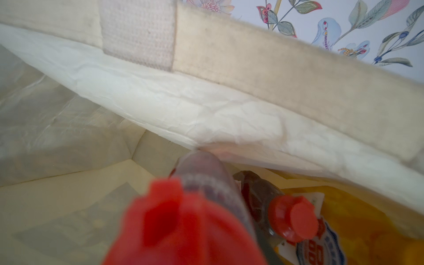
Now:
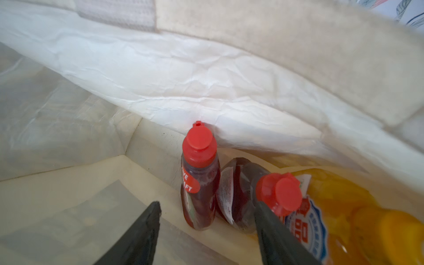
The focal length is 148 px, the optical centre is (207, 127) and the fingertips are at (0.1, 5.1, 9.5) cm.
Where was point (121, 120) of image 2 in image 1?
[128, 126]
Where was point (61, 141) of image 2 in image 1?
[72, 147]
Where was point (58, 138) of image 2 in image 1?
[69, 144]
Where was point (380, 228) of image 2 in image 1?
[403, 260]
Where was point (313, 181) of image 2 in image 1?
[327, 201]
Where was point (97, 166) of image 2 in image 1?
[105, 170]
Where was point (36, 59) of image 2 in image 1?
[58, 81]
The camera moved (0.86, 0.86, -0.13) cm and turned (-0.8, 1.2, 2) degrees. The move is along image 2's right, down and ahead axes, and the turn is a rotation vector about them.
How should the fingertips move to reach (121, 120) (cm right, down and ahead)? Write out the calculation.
Same point in image 1: (128, 126)
Lens distortion: small
With the camera's turn undone = (128, 126) rotated by (0.8, -1.2, -2) degrees = (124, 127)
Disparity in y = 127 − 120 = 7 px, too small to triangulate
Depth ≈ 24.6 cm
Right of the camera = (x − centre x) × depth / focal length = (121 − 207) × 24.6 / 148 = -14.3 cm
Down from the camera = (y − centre y) × depth / focal length = (120 − 127) × 24.6 / 148 = -1.2 cm
Offset = (right, down, depth) − fingertips = (-14.3, -1.2, 24.6) − (0.1, 5.1, 9.5) = (-14.4, -6.3, 15.1) cm
Between the fingers? no
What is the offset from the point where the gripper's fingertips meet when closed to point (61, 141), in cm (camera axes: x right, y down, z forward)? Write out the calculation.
Same point in image 1: (72, 147)
Lens distortion: small
With the camera's turn undone = (72, 147) rotated by (0.8, -1.2, -2) degrees = (67, 150)
Disparity in y = 150 − 141 = 9 px, too small to triangulate
Depth ≈ 16.8 cm
Right of the camera = (x − centre x) × depth / focal length = (61 − 207) × 16.8 / 148 = -16.6 cm
Down from the camera = (y − centre y) × depth / focal length = (141 − 127) × 16.8 / 148 = 1.6 cm
Offset = (right, down, depth) − fingertips = (-16.6, 1.6, 16.8) − (0.1, 5.1, 9.5) = (-16.7, -3.5, 7.3) cm
Between the fingers? no
